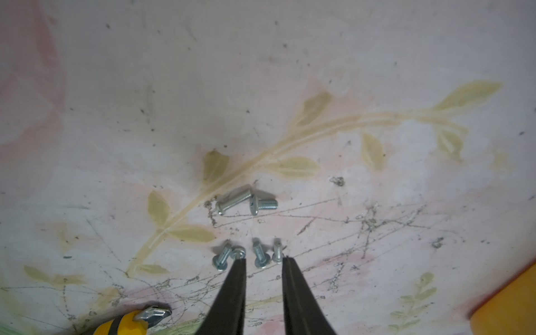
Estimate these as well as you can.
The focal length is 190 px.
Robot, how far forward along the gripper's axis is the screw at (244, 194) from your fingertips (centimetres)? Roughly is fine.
Approx. 3 centimetres.
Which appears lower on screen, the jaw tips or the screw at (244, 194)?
The jaw tips.
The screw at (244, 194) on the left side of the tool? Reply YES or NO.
YES
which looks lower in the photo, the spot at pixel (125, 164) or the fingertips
The fingertips.
